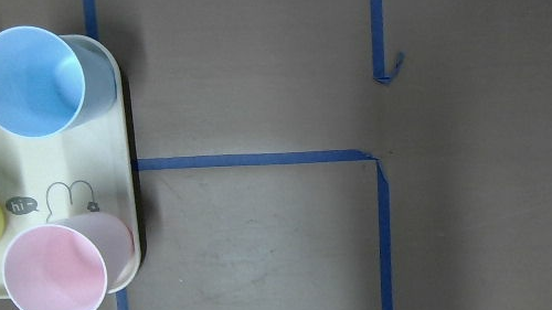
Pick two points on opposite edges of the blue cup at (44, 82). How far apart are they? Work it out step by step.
Real span ≈ 8.2 cm
Edges: (25, 135), (61, 38)
Apparent span = √((61 - 25)² + (135 - 38)²) = 103 px
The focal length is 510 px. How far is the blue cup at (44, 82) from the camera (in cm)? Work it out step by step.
Depth = focal length · real span / apparent span = 510 · 8.2 / 103 = 40.6 cm
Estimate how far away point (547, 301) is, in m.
0.465
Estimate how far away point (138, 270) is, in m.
0.462
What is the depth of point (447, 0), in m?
0.427
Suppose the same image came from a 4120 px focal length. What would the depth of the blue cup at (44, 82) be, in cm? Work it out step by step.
Depth = focal length · real span / apparent span = 4120 · 8.2 / 103 = 328.0 cm
